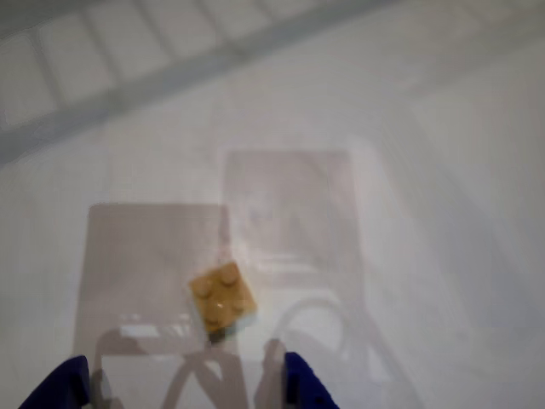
From where the picture was taken, the spot at pixel (x=25, y=79) is about 15 centimeters away.
From the viewpoint of this photo, the spot at pixel (x=136, y=176) is 13 centimeters away.
In this image, the depth of the spot at pixel (x=238, y=21) is roughly 16 centimeters.
The range from the camera to the spot at pixel (x=23, y=227) is 12 centimeters.
